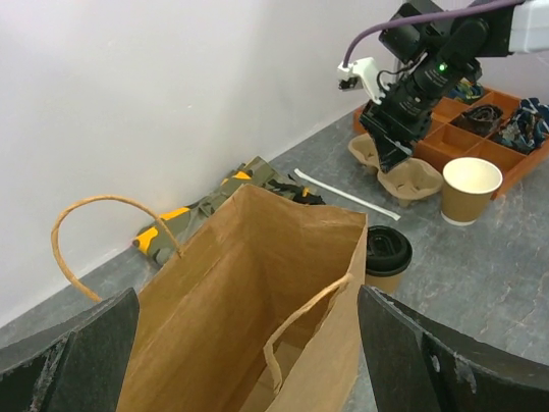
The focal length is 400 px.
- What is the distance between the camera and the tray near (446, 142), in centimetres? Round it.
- 84 cm
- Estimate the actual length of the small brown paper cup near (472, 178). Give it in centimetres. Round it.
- 11 cm
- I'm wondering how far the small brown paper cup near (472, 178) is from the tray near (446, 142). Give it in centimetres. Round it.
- 22 cm
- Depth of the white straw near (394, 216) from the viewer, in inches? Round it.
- 29 in
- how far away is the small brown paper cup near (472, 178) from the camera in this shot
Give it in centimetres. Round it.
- 65 cm
